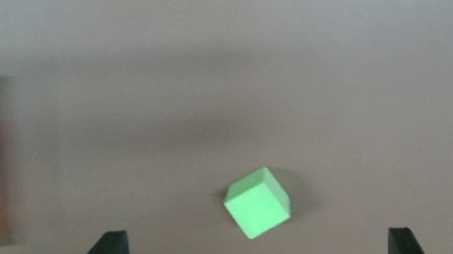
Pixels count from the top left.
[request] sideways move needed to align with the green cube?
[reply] 2.6 cm to the left
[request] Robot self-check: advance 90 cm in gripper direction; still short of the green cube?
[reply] No
